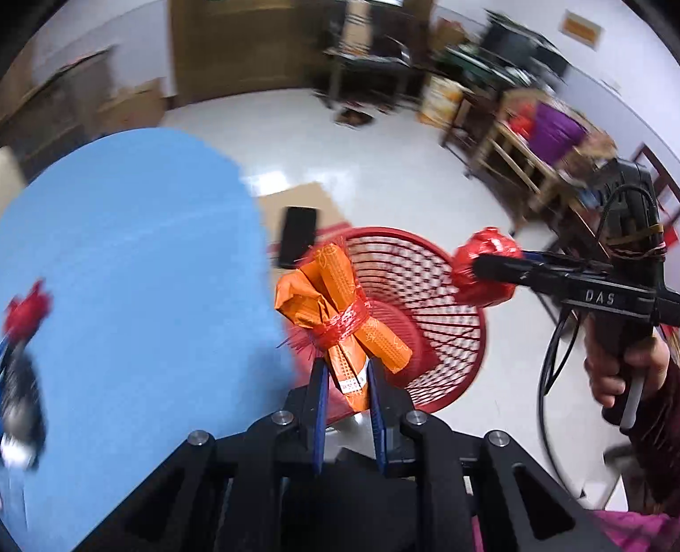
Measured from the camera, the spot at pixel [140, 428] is 151mm away.
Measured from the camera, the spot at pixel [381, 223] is 1183mm away.
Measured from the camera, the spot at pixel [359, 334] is 116mm away.
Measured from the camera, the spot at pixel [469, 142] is 1604mm away.
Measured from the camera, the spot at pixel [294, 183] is 1280mm away.
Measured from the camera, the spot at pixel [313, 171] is 1350mm away.
